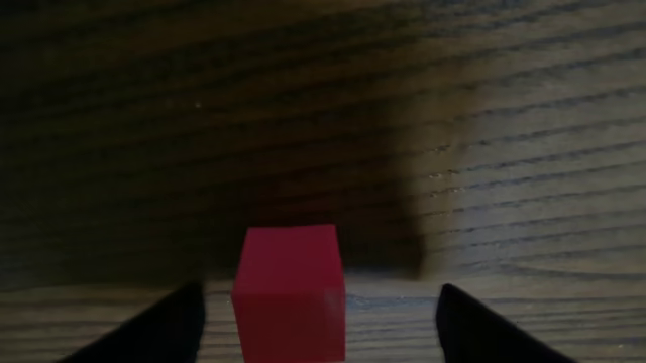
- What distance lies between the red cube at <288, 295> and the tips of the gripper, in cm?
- 3.0 cm
